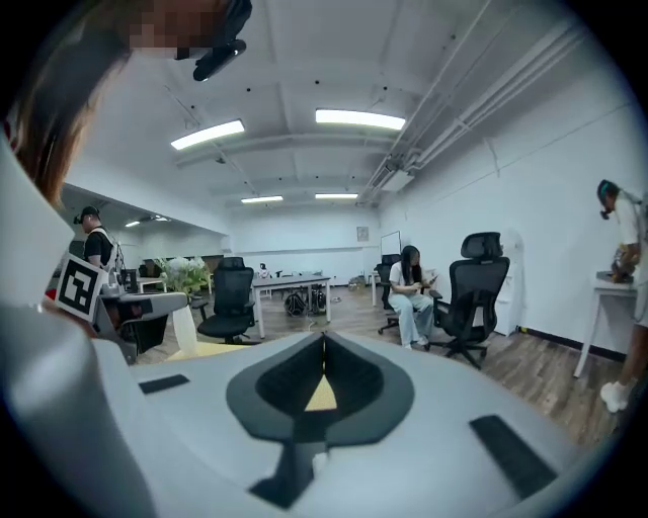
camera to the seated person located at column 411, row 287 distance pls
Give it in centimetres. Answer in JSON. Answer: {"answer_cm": 160.1}
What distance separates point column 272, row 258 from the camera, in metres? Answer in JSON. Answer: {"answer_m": 5.235}
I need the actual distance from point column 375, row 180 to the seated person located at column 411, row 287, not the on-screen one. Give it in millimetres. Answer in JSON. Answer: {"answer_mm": 3018}
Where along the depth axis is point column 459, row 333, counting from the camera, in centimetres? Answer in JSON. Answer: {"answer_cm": 86.5}
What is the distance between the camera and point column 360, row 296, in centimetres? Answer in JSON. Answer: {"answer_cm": 392.2}
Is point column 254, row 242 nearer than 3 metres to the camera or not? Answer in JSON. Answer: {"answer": false}
